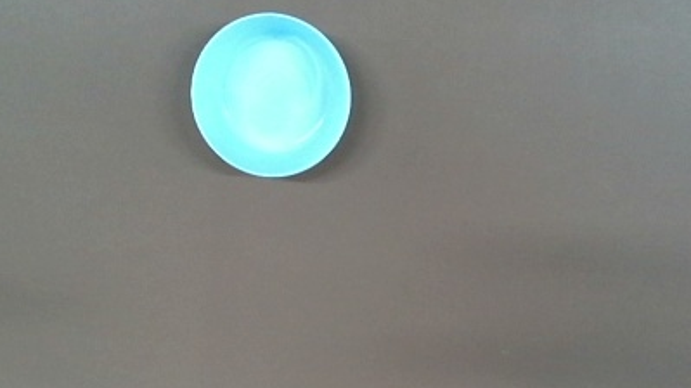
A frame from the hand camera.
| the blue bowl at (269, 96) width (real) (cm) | 12 |
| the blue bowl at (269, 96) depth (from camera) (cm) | 54 |
